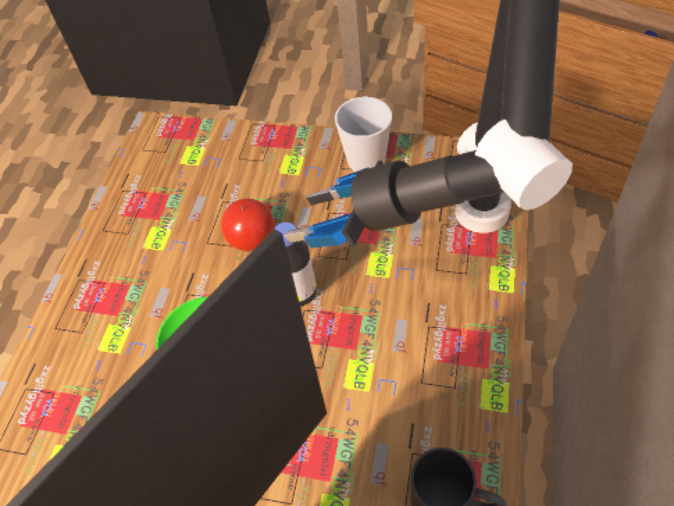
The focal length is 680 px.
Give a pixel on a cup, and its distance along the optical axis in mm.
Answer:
(363, 124), 1122 mm

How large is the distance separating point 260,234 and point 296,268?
0.122 m

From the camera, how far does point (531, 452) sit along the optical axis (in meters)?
1.684

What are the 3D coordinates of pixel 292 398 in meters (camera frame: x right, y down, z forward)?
(-0.044, 0.144, 0.684)

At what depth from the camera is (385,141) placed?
1.073 metres

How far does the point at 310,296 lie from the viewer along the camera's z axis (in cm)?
98.7

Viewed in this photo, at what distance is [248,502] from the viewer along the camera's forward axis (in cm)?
72.2

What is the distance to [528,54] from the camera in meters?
0.648

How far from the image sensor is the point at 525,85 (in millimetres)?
646

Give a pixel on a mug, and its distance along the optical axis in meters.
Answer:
(448, 490), 0.830 meters

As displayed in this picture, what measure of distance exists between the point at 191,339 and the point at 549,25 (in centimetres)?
45.0

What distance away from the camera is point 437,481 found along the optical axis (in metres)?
0.837

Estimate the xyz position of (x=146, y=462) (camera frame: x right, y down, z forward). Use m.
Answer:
(-0.139, 0.152, 0.506)

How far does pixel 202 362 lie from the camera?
1.646 ft
